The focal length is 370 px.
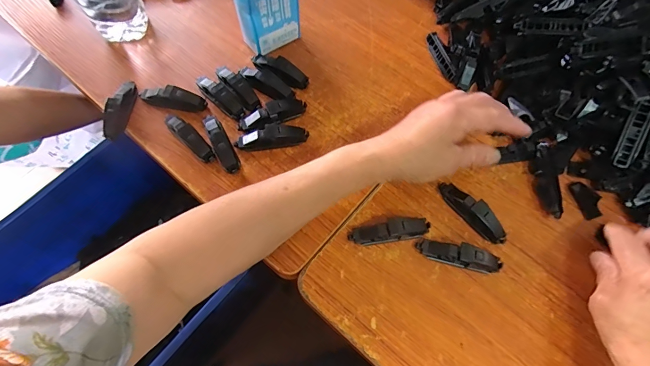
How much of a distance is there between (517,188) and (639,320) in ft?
0.514

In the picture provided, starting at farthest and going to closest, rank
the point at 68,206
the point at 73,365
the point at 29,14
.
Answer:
the point at 68,206
the point at 29,14
the point at 73,365

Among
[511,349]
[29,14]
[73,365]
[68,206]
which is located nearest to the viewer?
[73,365]

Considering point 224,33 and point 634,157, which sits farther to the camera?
point 224,33

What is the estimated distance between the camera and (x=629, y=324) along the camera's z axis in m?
0.292

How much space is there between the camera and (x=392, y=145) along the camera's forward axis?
1.097ft

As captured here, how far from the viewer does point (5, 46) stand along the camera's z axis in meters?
0.797

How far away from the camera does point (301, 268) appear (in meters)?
0.359

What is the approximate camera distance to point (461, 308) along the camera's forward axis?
1.144 feet

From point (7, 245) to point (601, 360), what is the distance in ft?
3.009

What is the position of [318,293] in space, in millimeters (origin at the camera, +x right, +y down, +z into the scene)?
(-6, 105, 349)

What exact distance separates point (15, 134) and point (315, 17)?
46.2 centimetres

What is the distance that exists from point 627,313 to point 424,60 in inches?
13.37

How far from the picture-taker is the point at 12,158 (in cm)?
79.1

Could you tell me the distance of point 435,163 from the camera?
0.340 m

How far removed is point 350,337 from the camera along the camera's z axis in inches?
13.16

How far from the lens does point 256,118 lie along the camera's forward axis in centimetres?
42.0

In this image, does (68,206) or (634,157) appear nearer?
(634,157)

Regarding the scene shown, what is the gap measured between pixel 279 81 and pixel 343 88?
0.078 meters

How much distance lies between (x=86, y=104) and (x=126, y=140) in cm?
14.0

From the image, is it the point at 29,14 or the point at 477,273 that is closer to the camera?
the point at 477,273

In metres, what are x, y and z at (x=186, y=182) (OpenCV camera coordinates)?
(-0.150, 0.000, 0.398)

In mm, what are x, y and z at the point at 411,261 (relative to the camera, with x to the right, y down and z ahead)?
(86, 77, 364)
